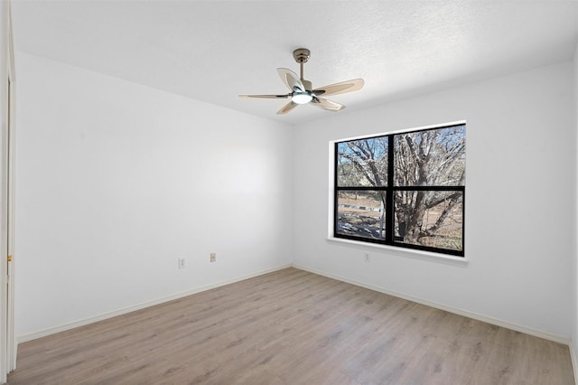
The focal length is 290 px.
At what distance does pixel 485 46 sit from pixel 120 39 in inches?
112

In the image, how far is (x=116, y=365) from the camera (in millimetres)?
2127

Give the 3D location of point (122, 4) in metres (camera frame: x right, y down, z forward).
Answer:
(-1.07, -1.20, 1.84)

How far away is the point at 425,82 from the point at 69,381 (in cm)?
393

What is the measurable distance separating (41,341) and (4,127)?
187 centimetres

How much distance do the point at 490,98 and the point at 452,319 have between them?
228 cm

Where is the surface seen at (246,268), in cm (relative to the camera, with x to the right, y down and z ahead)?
(-63, 112, 421)

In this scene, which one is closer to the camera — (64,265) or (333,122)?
(64,265)

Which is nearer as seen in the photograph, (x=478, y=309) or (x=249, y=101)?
(x=478, y=309)

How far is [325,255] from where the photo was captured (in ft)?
14.5

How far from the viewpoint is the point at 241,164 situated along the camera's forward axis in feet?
13.6

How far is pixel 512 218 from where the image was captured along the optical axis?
2.76 m

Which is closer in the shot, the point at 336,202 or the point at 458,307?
the point at 458,307

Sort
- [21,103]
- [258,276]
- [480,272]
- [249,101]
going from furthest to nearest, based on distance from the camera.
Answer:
[258,276] → [249,101] → [480,272] → [21,103]

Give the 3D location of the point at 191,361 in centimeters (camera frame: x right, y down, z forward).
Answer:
(-75, 129, 219)

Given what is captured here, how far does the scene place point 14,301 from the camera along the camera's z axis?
7.70ft

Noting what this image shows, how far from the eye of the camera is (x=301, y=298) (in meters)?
3.46

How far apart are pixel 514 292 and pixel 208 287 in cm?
336

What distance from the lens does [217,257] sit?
385cm

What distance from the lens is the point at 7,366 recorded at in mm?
1968

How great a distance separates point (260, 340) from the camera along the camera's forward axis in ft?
8.23

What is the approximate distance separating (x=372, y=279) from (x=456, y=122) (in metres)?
2.17

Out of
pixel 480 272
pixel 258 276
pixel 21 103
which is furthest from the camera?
pixel 258 276
